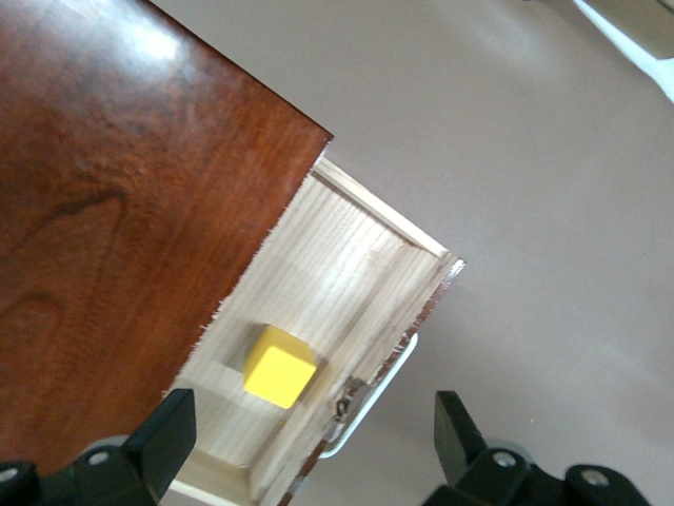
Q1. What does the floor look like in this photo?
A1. The floor is a plain, smooth greyish-beige surface.

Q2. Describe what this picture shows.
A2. Seen from above, a glossy reddish-brown piece of furniture has a pale wooden drawer pulled open with a yellow block inside, and black gripper fingers show at the bottom edge.

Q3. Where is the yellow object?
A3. The yellow block is inside the open wooden drawer.

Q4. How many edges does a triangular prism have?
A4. A triangular prism has nine edges.

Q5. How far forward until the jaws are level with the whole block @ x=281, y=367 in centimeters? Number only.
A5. 20

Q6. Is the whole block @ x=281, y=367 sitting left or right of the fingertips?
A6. left

